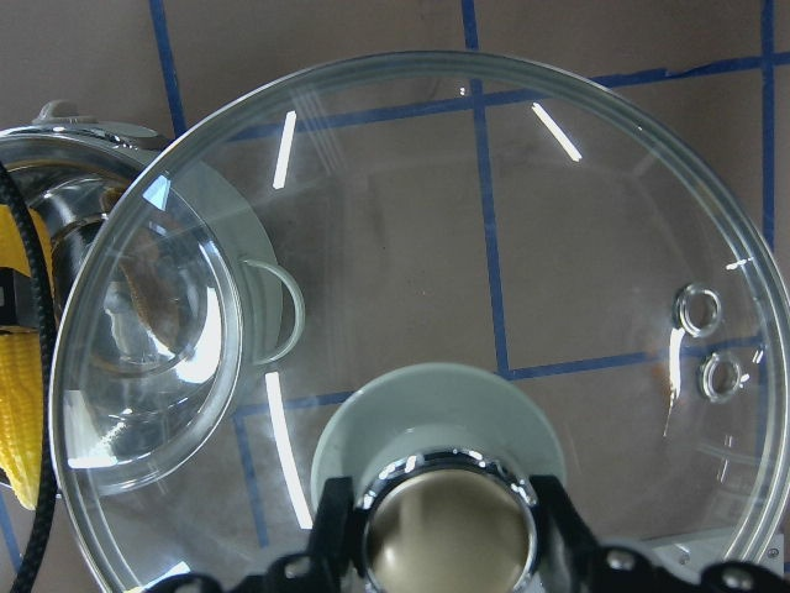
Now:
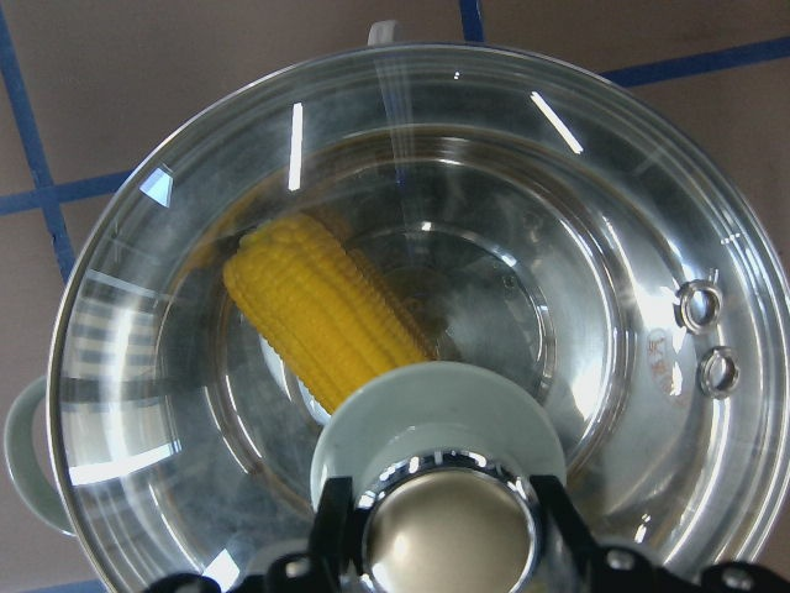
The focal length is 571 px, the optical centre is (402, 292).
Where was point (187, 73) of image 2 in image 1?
out of view
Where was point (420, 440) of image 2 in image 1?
moved
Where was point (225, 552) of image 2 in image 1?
out of view
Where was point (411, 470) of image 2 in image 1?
moved
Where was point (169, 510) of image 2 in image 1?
out of view
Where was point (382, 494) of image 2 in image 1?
moved
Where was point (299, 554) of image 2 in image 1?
on the gripper
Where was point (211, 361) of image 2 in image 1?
out of view
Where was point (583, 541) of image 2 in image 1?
on the gripper
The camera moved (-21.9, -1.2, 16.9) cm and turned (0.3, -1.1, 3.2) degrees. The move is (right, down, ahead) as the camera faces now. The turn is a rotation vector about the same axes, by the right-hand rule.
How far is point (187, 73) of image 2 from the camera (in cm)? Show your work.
Match in image 1: out of view, so can't triangulate
Depth by eye ~ 29.4 cm
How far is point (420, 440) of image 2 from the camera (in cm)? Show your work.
Match in image 1: it moved, so can't triangulate
Depth by eye ~ 14.3 cm
